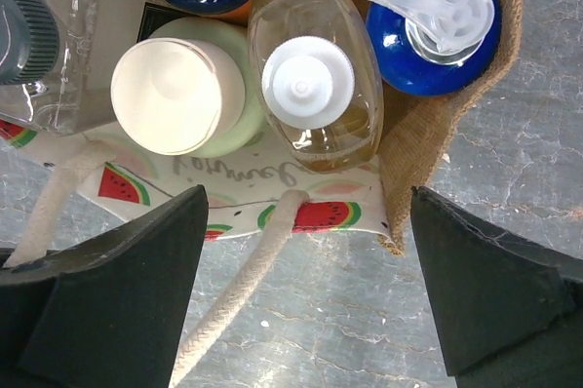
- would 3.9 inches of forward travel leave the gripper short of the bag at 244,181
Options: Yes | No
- No
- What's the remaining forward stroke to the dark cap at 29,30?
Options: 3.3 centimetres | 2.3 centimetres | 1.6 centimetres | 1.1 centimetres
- 3.3 centimetres
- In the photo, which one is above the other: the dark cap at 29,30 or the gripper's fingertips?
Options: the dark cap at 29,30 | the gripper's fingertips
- the dark cap at 29,30
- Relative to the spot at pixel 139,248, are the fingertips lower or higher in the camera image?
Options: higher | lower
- higher
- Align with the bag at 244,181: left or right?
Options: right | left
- left
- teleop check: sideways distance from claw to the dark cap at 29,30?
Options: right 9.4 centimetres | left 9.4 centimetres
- left 9.4 centimetres
